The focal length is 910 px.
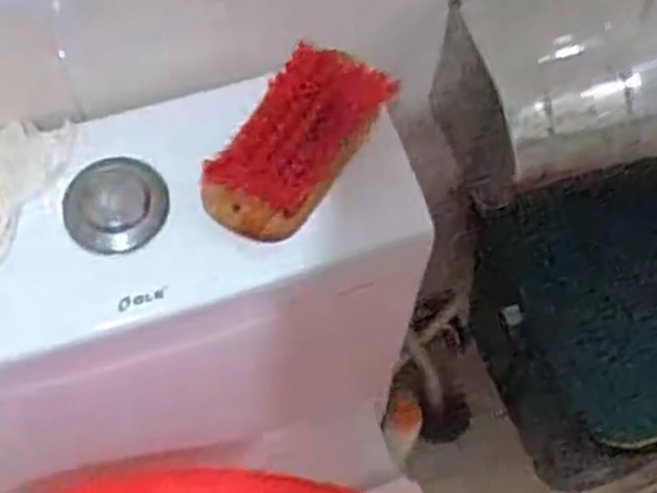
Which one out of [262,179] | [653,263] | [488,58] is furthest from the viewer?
[653,263]

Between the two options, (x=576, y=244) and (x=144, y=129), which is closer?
(x=144, y=129)

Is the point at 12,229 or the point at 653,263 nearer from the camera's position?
the point at 12,229

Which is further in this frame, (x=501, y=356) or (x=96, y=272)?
(x=501, y=356)

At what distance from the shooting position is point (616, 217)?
0.776 meters

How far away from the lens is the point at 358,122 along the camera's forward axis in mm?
492

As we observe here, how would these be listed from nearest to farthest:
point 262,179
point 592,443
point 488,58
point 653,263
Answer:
point 262,179
point 488,58
point 653,263
point 592,443

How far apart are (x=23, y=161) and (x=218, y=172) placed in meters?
0.117

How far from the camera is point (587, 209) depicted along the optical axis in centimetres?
79.4

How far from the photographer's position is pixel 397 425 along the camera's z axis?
960mm

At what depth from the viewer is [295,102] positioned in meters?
0.494

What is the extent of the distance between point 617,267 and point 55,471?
494 millimetres

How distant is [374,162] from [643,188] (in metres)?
0.323

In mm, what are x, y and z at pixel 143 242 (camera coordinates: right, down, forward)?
(-103, -3, 500)

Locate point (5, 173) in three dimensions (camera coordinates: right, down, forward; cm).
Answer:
(-18.2, -4.1, 50.5)

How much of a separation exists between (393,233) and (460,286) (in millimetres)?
524

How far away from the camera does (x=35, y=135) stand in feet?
1.701

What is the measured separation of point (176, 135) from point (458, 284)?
56.8 cm

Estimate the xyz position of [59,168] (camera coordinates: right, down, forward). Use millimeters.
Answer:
(-153, -44, 511)

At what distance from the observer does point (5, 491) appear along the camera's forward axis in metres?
0.679

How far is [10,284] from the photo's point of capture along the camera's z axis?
0.484 metres

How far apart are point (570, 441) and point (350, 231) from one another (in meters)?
0.449

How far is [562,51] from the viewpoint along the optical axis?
0.558 m
